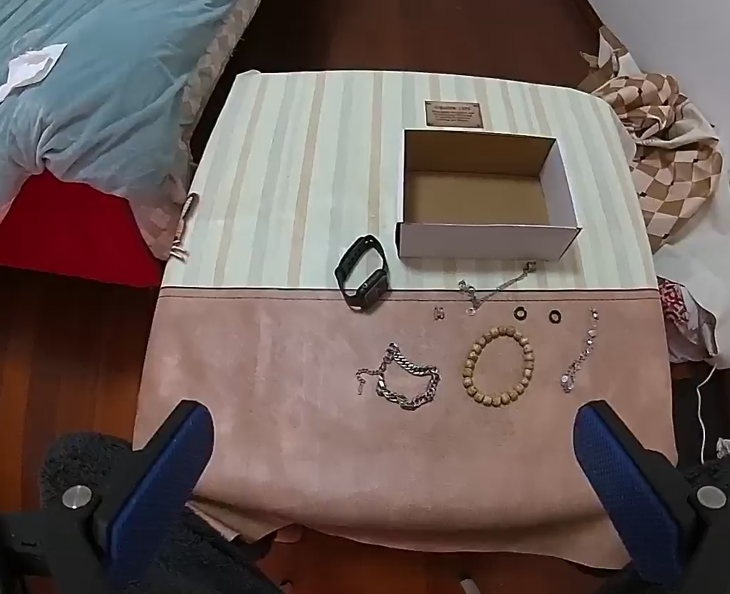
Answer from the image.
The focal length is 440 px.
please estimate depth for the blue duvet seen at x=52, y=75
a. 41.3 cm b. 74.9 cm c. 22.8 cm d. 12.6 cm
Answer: a
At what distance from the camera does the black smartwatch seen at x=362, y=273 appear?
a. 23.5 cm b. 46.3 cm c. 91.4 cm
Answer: b
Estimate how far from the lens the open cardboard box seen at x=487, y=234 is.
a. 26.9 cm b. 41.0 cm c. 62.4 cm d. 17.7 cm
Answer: b
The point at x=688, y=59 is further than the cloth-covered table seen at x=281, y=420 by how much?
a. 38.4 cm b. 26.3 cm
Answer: a
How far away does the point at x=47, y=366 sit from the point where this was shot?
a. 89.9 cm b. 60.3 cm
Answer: a
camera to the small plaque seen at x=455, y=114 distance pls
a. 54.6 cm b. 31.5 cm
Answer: a
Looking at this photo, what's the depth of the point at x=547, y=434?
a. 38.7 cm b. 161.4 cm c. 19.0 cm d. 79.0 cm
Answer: a
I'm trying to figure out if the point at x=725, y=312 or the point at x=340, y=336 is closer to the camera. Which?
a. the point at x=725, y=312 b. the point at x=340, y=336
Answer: b
